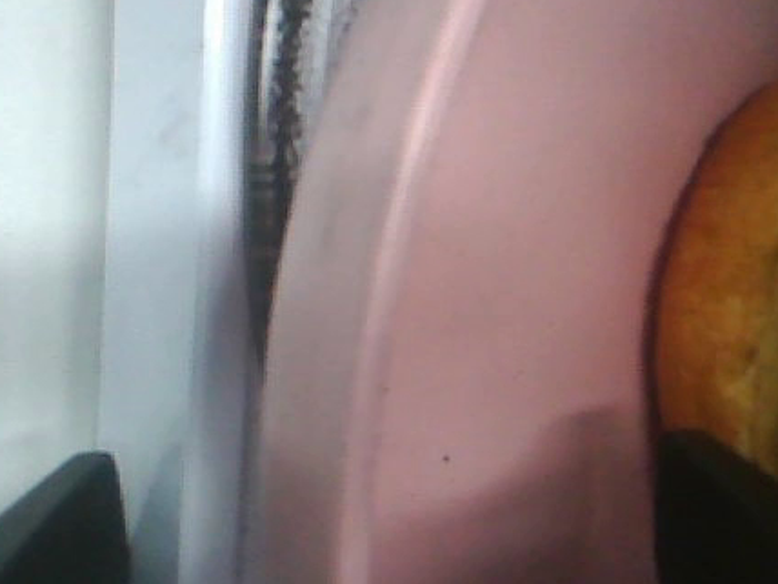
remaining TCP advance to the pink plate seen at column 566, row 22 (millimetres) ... 23
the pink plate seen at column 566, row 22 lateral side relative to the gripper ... right
